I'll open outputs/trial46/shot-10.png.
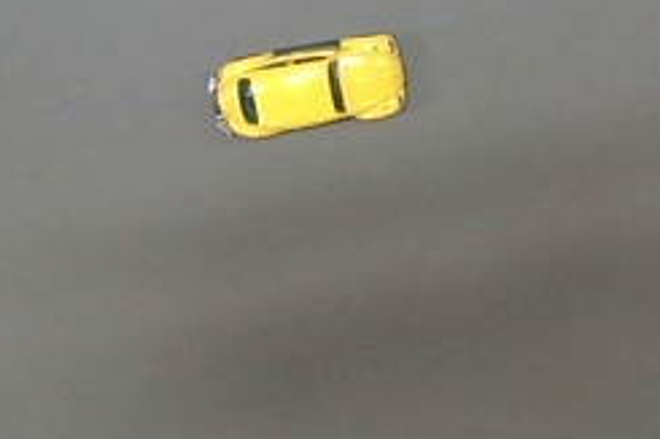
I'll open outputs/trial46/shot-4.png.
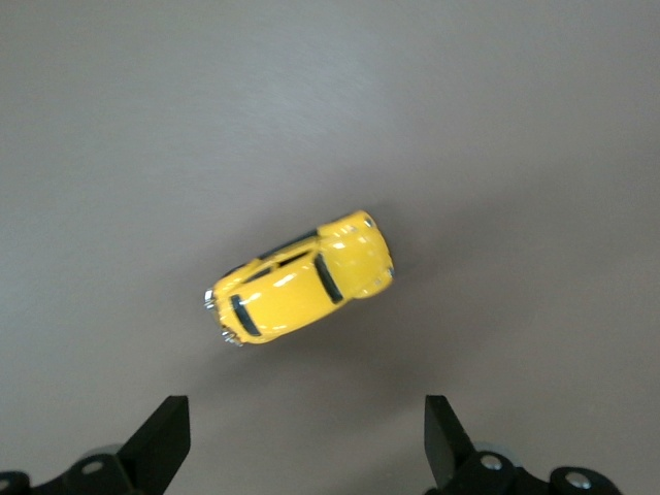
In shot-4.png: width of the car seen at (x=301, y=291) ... 4.7 centimeters.
